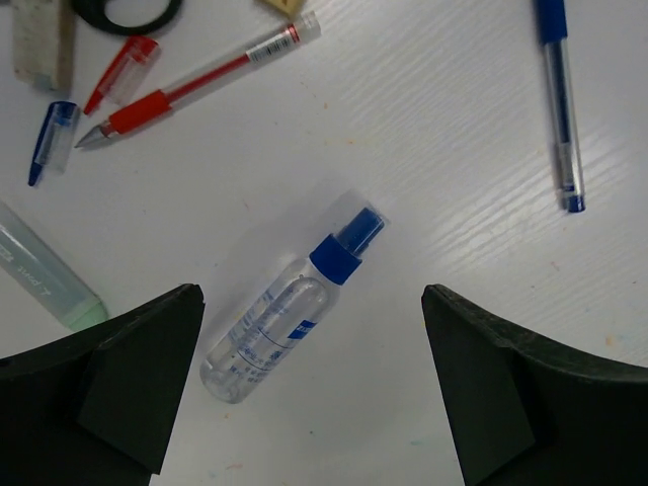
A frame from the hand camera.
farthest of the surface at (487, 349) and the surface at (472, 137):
surface at (472, 137)
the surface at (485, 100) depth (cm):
19.4
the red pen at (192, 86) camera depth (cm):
19.1
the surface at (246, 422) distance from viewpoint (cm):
24.9
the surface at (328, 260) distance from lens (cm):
19.4
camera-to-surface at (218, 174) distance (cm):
20.6
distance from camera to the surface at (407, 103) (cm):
19.5
